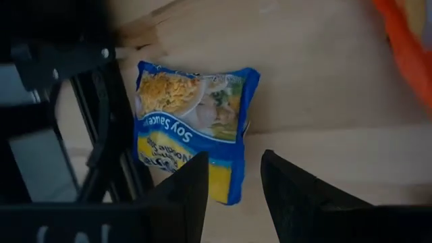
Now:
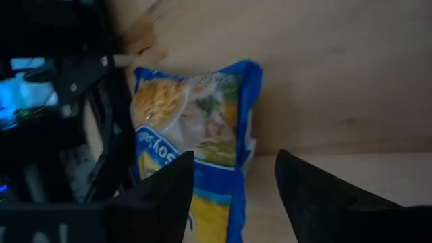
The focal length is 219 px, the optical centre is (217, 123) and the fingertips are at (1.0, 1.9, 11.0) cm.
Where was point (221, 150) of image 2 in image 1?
[227, 129]
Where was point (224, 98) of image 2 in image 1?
[232, 92]
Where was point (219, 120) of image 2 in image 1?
[228, 108]
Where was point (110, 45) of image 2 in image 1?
[108, 38]
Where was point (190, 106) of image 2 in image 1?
[206, 98]
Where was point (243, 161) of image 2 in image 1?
[242, 135]
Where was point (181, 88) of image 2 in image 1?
[197, 84]
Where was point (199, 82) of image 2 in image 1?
[214, 80]
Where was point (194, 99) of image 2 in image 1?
[210, 92]
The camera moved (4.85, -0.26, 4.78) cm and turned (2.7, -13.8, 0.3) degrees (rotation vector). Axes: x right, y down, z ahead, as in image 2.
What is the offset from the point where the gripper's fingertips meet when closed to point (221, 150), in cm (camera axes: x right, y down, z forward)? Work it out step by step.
Same point in image 1: (227, 129)
Lens distortion: small
Without the rotation = (227, 129) rotated by (-2.7, 13.8, -0.3) degrees = (282, 140)
Shift in x = 282 - 221 = 61 px
Pixels from centre = 282 - 217 = 65 px
Depth = (focal length * move right - pixels from centre * move ahead) / shift = (219 * 4.85 - 65 * 4.78) / 61 = (1062.15 - 310.7) / 61 = 751.45 / 61 = 12.3 cm
Right of the camera = (x - centre x) * depth / focal length = (221 - 217) * 12.3 / 219 = 0.2 cm
Down from the camera = (y - centre y) * depth / focal length = (150 - 123) * 12.3 / 219 = 1.5 cm
From the fingertips = (right, down, depth) - fingertips = (0.2, 1.5, 12.3) - (1.0, 1.9, 11.0) = (-0.8, -0.4, 1.3) cm
Is that point where the fingertips would close? maybe
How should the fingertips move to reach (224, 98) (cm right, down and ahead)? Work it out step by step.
Same point in image 1: (232, 92)
Lens distortion: small
Without the rotation = (232, 92) rotated by (-2.7, 13.8, -0.3) degrees = (287, 101)
Shift in x = 287 - 224 = 63 px
Pixels from centre = 287 - 217 = 70 px
Depth = (focal length * move right - pixels from centre * move ahead) / shift = (219 * 4.85 - 70 * 4.78) / 63 = (1062.15 - 334.6) / 63 = 727.55 / 63 = 11.5 cm
Right of the camera = (x - centre x) * depth / focal length = (224 - 217) * 11.5 / 219 = 0.4 cm
Down from the camera = (y - centre y) * depth / focal length = (98 - 123) * 11.5 / 219 = -1.3 cm
From the fingertips = (right, down, depth) - fingertips = (0.4, -1.3, 11.5) - (1.0, 1.9, 11.0) = (-0.6, -3.2, 0.5) cm
Is that point where the fingertips would close? no
